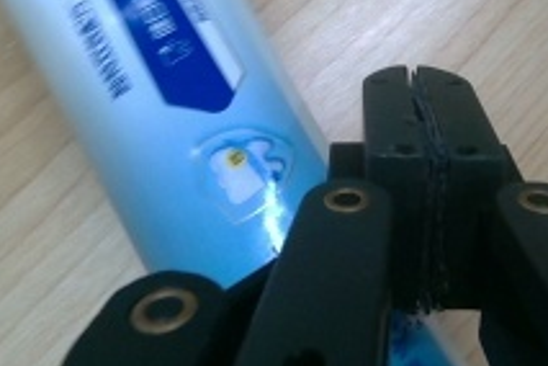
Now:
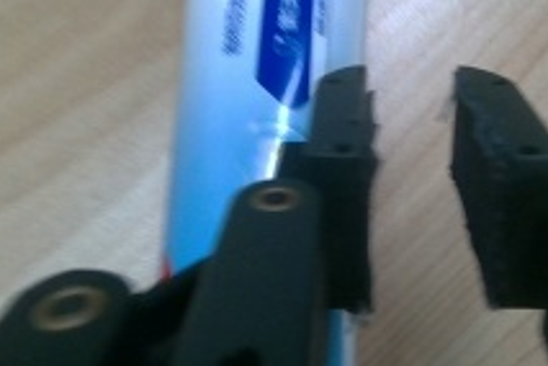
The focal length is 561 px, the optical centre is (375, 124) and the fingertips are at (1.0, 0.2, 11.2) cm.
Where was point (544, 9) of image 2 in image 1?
[459, 19]
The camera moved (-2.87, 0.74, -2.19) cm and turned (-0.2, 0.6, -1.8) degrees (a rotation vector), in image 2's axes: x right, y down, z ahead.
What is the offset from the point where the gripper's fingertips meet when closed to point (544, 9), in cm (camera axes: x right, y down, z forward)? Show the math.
Match in image 1: (459, 19)
Lens distortion: small
Corrected for the turn = (459, 19) rotated by (0.2, -0.6, 1.8) degrees = (456, 20)
Parallax in x = 456 − 544 = -88 px
Pixels from centre = 456 − 375 = 81 px
Depth = (focal length × move right − pixels from centre × move ahead) / parallax = (561 × (-2.87) − 81 × (-2.19)) / (-88) = (-1610.07 − (-177.39)) / (-88) = -1432.68 / (-88) = 16.3 cm
Right of the camera = (x − centre x) × depth / focal length = (544 − 375) × 16.3 / 561 = 4.9 cm
Down from the camera = (y − centre y) × depth / focal length = (9 − 124) × 16.3 / 561 = -3.3 cm
From the fingertips = (right, down, depth) − fingertips = (4.9, -3.3, 16.3) − (1.0, 0.2, 11.2) = (3.9, -3.5, 5.1) cm
Is that point where the fingertips would close? no
